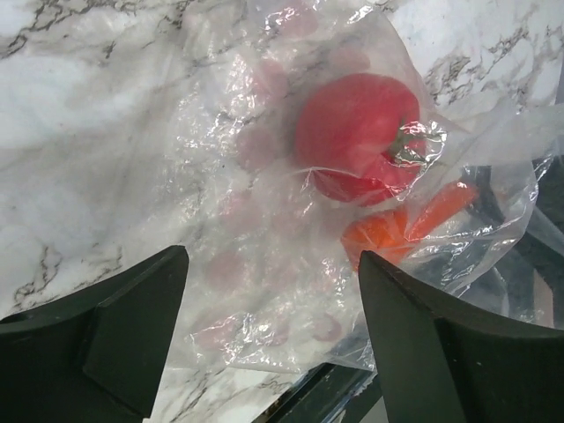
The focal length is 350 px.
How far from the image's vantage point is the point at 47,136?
0.472 ft

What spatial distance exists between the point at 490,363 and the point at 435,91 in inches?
12.61

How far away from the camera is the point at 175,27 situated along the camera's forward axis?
0.537 ft

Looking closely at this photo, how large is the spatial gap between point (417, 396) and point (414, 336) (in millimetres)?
14

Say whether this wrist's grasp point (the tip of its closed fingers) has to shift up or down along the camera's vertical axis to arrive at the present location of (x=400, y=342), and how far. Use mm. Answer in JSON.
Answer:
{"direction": "down", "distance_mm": 17}

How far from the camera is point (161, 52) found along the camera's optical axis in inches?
6.41

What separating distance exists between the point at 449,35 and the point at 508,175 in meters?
0.15

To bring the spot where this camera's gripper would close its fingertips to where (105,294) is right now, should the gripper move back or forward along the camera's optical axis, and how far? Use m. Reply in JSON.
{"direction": "back", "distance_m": 0.059}

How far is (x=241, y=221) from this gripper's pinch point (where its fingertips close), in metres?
0.08

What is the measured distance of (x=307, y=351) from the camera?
1.018 feet

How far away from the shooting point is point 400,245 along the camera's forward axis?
0.21 meters

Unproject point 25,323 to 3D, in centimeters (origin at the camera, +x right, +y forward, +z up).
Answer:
(-5.0, 6.6, -2.1)

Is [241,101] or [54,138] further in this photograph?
[241,101]

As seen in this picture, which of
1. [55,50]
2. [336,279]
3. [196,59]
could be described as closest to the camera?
[55,50]

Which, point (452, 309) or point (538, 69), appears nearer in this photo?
point (452, 309)

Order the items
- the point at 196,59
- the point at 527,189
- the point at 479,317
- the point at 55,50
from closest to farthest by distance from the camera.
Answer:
the point at 479,317 → the point at 55,50 → the point at 196,59 → the point at 527,189

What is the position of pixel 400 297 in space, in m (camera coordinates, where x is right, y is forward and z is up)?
(0.033, 0.097, -0.023)

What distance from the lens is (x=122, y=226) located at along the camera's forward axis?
174 millimetres

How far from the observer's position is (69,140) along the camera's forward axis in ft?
0.49

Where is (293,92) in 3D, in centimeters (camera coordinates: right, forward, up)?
(0.6, 21.9, 7.8)

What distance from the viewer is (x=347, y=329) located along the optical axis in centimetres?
34.1

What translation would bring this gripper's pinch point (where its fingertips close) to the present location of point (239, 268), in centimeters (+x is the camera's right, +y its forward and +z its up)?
(-2.4, 8.2, -1.6)

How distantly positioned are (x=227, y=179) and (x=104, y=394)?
139 millimetres

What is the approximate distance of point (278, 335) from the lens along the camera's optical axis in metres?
0.28

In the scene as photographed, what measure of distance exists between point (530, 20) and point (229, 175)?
17.08 inches

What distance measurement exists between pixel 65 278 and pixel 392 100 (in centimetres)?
19.1

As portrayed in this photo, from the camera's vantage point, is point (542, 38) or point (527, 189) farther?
point (542, 38)
